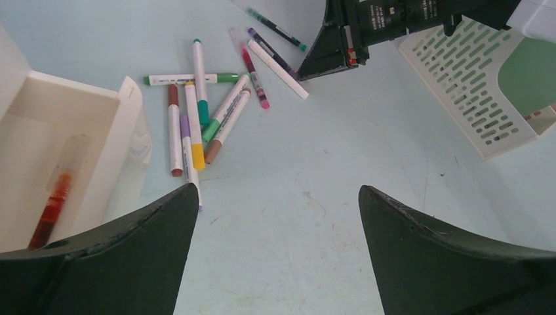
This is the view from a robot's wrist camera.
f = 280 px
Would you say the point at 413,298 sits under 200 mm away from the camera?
Yes
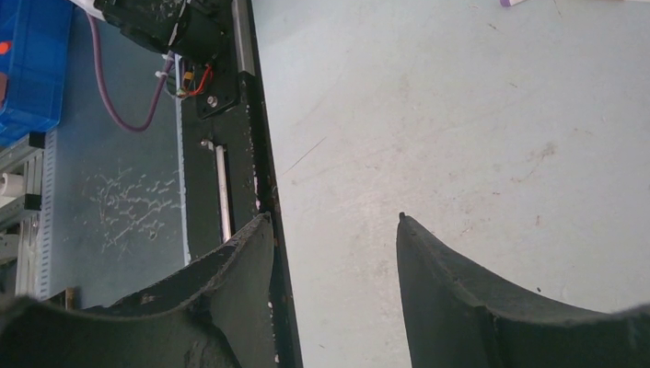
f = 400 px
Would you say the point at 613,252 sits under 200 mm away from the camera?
No
